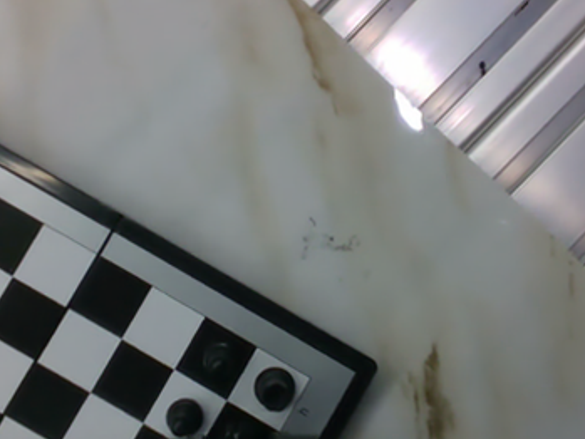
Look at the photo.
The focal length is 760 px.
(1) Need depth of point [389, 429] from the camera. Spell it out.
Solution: twenty-nine centimetres
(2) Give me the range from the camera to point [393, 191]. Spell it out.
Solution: thirty centimetres
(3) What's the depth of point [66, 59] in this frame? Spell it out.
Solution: twenty-nine centimetres
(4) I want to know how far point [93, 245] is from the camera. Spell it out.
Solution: twenty-seven centimetres
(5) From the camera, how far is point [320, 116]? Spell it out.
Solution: thirty centimetres
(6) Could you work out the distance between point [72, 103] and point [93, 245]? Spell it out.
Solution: six centimetres
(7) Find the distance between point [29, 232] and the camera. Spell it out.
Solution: twenty-seven centimetres
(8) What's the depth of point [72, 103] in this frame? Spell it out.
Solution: twenty-nine centimetres
